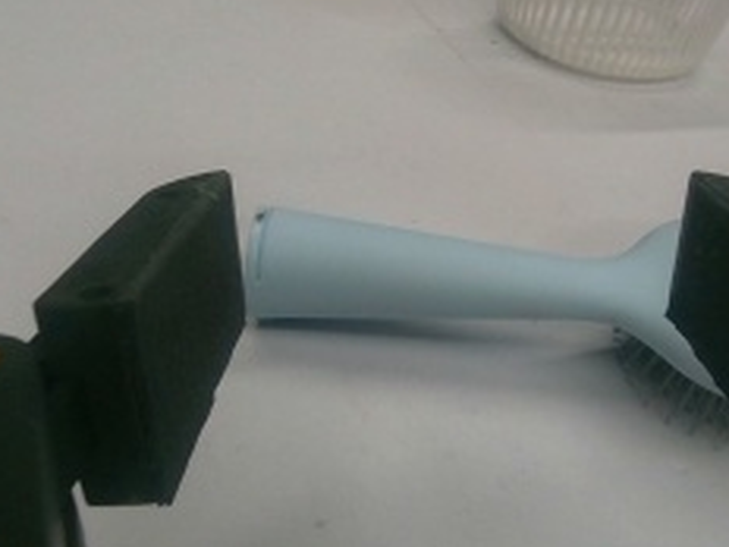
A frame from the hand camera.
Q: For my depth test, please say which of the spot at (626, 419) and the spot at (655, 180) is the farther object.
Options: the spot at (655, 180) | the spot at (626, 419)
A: the spot at (655, 180)
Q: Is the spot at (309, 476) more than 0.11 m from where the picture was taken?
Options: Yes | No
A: Yes
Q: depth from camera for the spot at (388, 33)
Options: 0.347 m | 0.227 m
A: 0.347 m
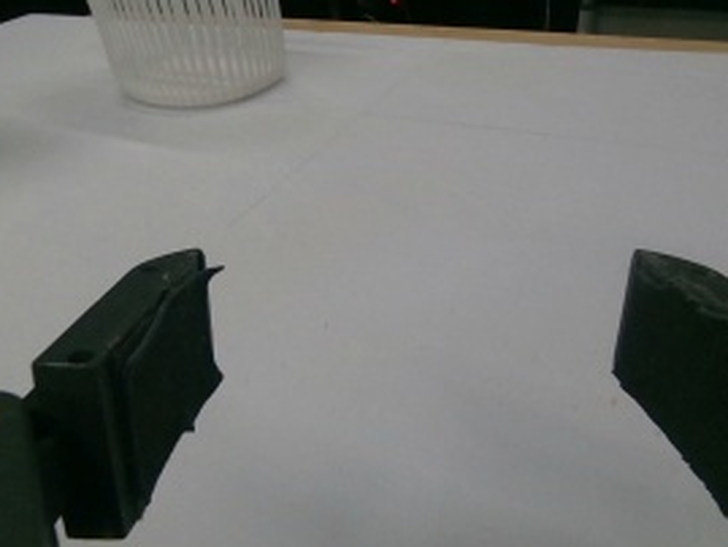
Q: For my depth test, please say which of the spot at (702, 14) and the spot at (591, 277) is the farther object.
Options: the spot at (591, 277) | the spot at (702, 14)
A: the spot at (702, 14)
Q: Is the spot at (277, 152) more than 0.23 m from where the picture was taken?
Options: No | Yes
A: Yes
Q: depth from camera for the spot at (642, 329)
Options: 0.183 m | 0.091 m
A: 0.091 m
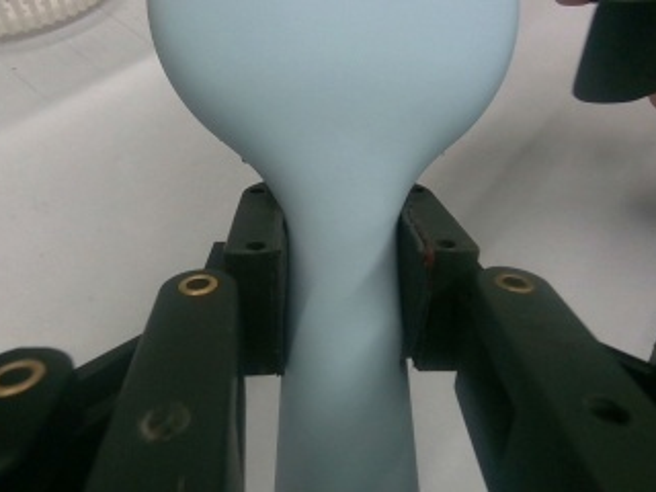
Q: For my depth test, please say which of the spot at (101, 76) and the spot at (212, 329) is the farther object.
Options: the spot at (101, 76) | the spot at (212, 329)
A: the spot at (101, 76)
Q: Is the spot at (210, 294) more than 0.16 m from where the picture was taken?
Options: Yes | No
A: No
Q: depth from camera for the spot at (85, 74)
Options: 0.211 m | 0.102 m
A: 0.211 m
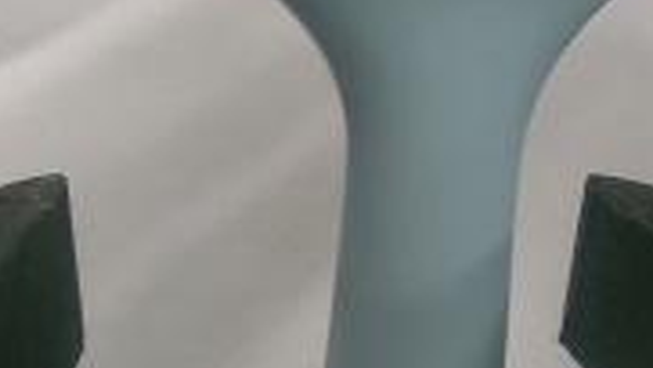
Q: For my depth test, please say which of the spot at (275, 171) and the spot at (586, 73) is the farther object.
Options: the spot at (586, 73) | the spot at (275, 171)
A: the spot at (586, 73)
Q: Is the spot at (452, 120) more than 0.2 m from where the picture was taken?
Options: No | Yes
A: No
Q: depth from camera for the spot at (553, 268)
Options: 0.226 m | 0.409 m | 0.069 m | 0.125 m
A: 0.226 m
